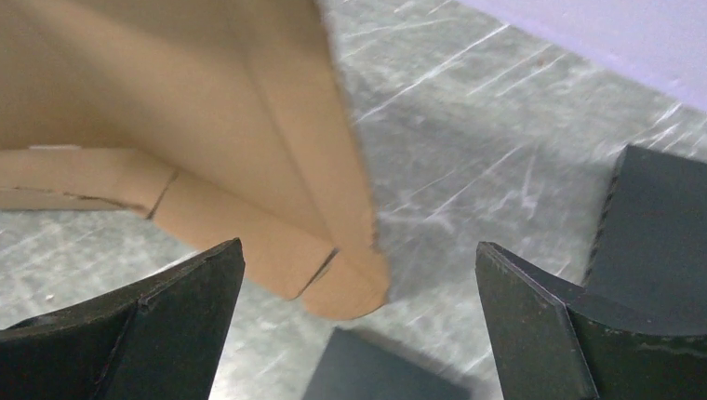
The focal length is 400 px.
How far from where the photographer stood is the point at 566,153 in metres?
0.313

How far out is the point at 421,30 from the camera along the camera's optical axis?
0.403 metres

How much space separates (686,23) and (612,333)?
0.313 m

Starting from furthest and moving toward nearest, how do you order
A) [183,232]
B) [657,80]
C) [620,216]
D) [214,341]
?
[183,232] → [657,80] → [620,216] → [214,341]

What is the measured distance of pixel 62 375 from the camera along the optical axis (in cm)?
6.7

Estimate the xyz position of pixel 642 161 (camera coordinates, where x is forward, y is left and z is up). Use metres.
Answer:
(0.271, -0.203, 0.027)

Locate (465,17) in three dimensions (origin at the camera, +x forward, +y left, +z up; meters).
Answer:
(0.395, -0.112, 0.182)

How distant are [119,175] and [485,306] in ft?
1.315

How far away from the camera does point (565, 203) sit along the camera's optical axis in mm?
298

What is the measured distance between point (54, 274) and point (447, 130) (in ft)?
1.294

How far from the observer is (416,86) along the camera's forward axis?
0.377m

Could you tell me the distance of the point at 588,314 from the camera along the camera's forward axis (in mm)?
75

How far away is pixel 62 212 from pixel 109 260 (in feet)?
0.303

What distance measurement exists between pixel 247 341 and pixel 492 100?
0.945ft

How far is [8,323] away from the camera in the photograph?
388 millimetres

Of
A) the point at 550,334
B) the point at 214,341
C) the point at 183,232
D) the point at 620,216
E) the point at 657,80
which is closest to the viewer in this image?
the point at 550,334

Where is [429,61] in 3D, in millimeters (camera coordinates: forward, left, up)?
(384, -73, 133)

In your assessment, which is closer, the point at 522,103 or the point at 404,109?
the point at 522,103

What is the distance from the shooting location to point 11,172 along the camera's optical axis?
0.420 m

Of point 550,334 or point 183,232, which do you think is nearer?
point 550,334

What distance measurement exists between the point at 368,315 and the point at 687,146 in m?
0.274

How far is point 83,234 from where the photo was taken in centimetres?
40.9

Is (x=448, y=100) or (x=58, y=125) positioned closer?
(x=448, y=100)
